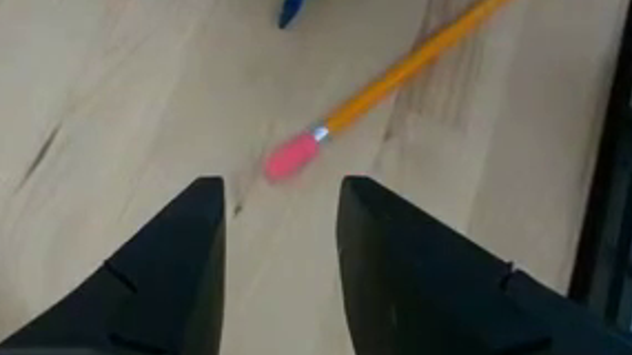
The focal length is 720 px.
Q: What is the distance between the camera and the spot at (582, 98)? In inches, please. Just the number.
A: 14.2
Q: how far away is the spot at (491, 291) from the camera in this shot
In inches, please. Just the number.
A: 3.0
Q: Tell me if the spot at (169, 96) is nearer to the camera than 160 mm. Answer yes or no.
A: no
